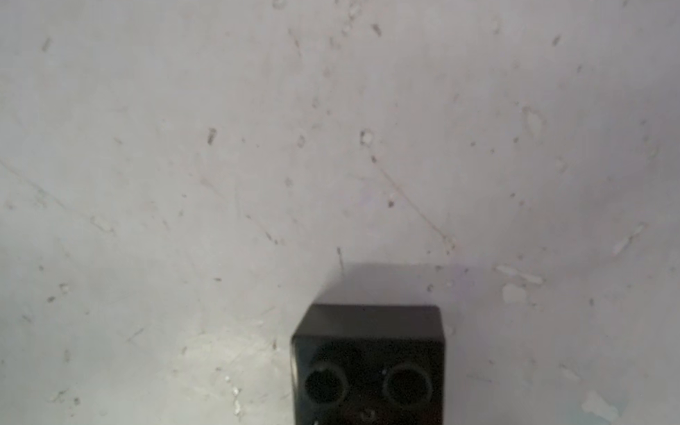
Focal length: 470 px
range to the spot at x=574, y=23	9.6 cm.
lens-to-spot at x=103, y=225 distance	11.5 cm.
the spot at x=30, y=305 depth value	12.1 cm.
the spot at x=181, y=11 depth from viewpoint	10.6 cm.
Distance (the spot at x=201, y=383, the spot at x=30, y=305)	4.4 cm.
